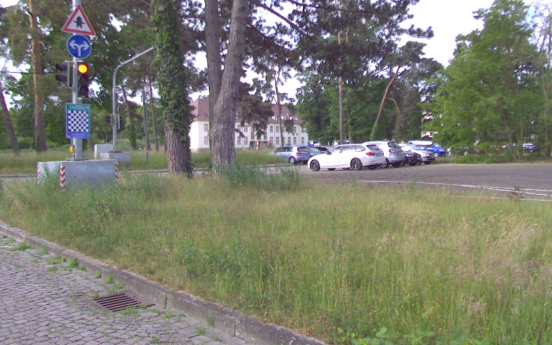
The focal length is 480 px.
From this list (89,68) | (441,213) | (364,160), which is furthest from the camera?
(89,68)

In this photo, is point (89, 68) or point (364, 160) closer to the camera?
point (364, 160)

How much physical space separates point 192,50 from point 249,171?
10226mm

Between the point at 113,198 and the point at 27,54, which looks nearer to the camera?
the point at 113,198

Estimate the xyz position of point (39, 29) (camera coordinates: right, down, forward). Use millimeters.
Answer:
(-16853, -9895, 34026)

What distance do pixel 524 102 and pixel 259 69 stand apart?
17.9 metres

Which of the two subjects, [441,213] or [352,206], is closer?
[441,213]

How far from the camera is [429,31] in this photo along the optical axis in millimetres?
14425

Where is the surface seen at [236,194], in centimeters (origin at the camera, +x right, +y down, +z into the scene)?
(-88, 47, 1101)

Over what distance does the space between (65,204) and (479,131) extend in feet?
79.8

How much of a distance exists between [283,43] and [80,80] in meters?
26.9

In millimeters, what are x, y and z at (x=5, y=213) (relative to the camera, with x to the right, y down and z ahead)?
(-5496, 803, 9976)

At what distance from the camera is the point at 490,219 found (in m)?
6.92

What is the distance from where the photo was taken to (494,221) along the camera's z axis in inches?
273

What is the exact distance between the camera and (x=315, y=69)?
18717mm

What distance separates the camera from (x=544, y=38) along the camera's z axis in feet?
87.1

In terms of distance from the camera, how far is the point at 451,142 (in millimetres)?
32984

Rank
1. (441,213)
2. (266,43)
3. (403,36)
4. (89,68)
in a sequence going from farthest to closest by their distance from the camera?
(89,68)
(266,43)
(403,36)
(441,213)

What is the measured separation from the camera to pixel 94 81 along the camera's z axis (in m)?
43.7

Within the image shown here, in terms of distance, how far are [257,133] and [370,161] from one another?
63.6 feet

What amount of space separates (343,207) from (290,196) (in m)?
2.34

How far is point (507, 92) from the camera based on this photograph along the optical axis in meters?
32.0

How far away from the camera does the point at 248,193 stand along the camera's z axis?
11192 mm
